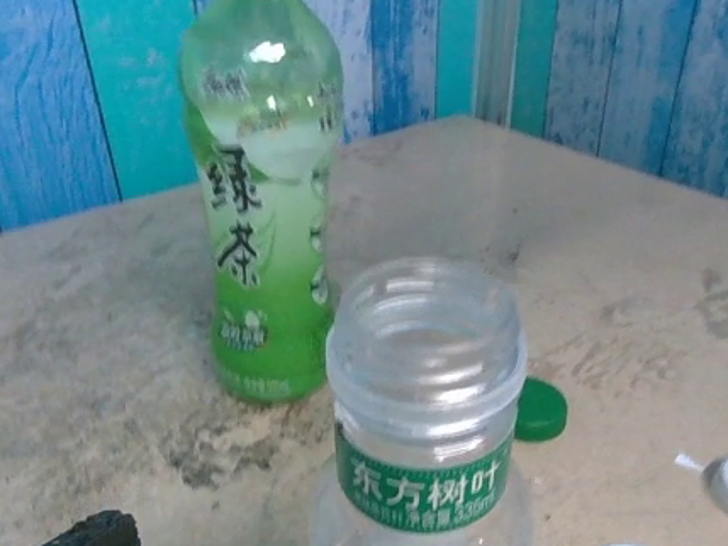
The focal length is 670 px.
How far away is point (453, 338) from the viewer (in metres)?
0.132

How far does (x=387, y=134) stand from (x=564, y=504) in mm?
527

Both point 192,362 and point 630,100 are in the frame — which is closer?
point 192,362

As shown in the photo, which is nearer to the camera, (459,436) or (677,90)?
(459,436)

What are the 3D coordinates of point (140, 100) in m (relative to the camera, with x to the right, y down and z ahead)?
(-0.183, -0.141, 0.577)

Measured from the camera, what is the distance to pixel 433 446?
12.2 cm

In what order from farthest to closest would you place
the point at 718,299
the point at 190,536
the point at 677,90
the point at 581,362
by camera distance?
1. the point at 677,90
2. the point at 718,299
3. the point at 581,362
4. the point at 190,536

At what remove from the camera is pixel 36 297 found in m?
0.444

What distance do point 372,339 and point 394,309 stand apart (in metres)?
0.011

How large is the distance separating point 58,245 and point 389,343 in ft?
1.450

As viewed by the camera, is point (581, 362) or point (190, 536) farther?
point (581, 362)

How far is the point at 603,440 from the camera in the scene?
316mm

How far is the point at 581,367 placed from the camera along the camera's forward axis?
369mm

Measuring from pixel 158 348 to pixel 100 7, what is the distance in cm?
29.5

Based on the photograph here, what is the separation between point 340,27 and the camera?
2.221ft

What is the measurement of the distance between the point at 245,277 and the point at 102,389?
114 millimetres

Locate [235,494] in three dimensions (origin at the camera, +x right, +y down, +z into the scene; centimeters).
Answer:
(-5.7, 9.8, 29.5)

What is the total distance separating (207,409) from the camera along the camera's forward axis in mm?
345

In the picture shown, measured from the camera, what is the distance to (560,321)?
41.1 centimetres

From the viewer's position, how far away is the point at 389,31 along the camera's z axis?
71.6 cm

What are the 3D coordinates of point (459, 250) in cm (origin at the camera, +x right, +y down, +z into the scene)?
(7.2, -1.7, 49.7)

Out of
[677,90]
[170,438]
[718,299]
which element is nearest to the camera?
[170,438]

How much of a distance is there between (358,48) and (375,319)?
611 millimetres
